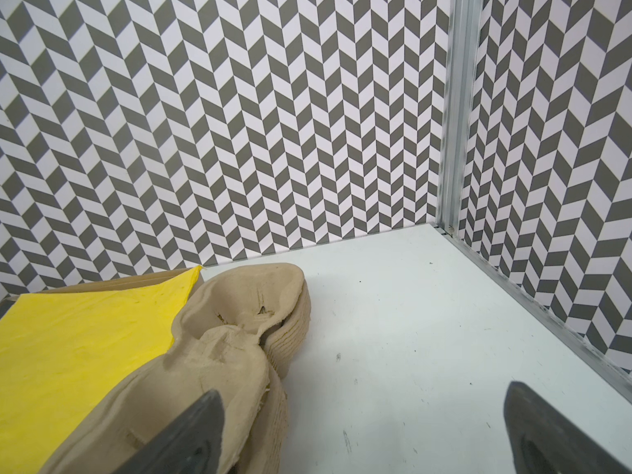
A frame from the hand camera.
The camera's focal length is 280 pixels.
Comparing the surface at (529,12) and the surface at (63,455), the smaller distance from the camera belongs to the surface at (63,455).
The depth of the surface at (514,312) is 11.2 in.
The camera sees the surface at (284,43) at a depth of 16.0 in.
